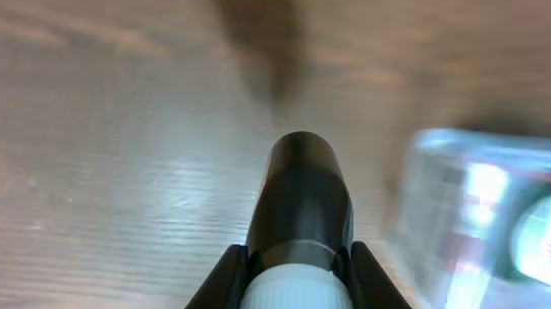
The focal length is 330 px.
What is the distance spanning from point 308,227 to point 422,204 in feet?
0.637

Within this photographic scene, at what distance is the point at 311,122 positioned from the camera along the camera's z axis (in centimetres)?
22.8

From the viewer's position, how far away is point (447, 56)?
0.224m

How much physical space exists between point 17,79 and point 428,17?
26.2 cm

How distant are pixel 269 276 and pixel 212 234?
180mm

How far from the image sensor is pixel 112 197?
9.00 inches

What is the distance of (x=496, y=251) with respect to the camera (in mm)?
219

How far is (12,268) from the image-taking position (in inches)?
9.29

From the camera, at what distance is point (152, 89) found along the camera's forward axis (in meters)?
0.211

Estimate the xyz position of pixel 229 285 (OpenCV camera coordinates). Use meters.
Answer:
(-0.010, 0.027, 0.070)

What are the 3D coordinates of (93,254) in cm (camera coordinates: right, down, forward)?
(-12.9, 7.1, 23.9)

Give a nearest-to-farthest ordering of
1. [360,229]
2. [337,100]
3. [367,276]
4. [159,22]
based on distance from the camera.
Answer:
[367,276], [159,22], [337,100], [360,229]

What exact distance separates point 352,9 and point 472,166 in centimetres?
13.1

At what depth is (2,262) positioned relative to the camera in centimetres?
23.4

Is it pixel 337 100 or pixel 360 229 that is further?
pixel 360 229

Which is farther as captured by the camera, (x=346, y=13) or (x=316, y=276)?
(x=346, y=13)

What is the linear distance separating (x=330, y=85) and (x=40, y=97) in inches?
7.20

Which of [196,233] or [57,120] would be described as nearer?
[57,120]

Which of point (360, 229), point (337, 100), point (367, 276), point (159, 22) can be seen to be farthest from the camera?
point (360, 229)

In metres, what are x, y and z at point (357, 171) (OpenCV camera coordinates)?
(0.061, 0.012, 0.243)

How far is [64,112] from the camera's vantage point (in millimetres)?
209

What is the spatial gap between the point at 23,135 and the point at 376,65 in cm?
23.2

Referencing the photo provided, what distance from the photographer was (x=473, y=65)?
0.228 meters
